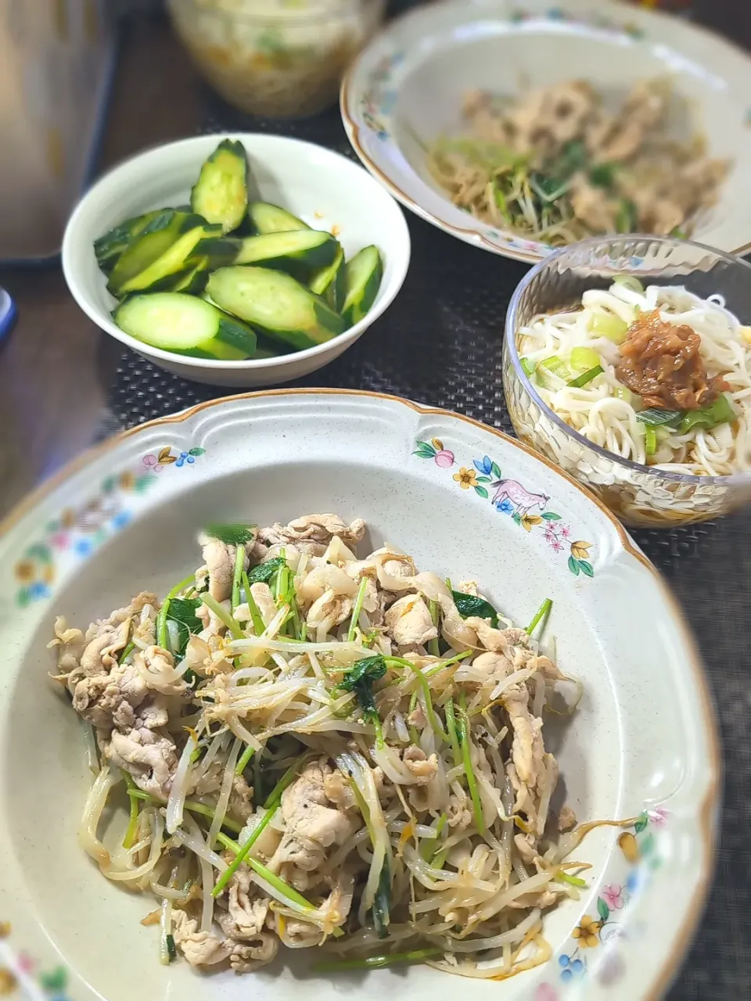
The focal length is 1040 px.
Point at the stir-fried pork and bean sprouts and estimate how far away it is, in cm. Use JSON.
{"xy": [328, 758], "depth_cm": 30.3}
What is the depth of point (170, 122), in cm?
53.5
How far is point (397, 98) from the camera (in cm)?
49.2
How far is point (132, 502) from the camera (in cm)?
33.5
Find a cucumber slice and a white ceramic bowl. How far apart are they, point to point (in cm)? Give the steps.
Cucumber slice: at (185, 326), depth ≈ 37.8 cm
White ceramic bowl: at (275, 183), depth ≈ 45.5 cm
Difference across the image ≈ 7.9 cm
Depth difference = 45.5 - 37.8 = 7.7 cm
Straight-line distance = √(difference across the image² + depth difference²) = √(7.9² + 7.7²) = 11.0 cm
